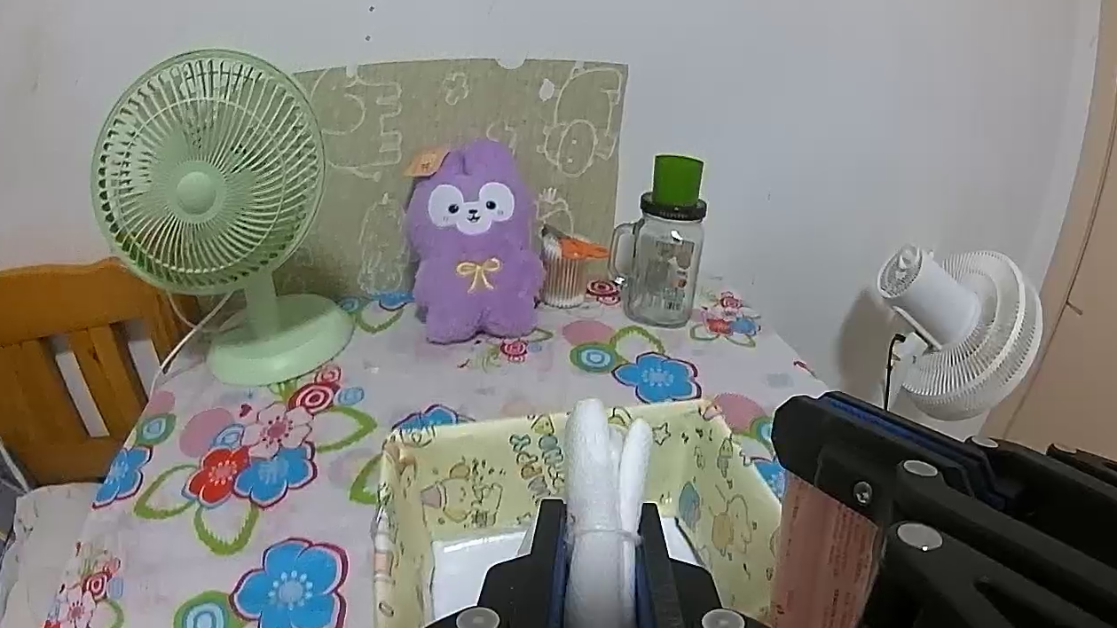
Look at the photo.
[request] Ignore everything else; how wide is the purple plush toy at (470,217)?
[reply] 12.5 cm
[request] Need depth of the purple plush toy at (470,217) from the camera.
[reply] 53.2 cm
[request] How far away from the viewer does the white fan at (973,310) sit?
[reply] 67.4 cm
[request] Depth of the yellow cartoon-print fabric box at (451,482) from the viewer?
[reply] 30.4 cm
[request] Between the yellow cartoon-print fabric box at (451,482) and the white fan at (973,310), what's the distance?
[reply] 77.1 cm
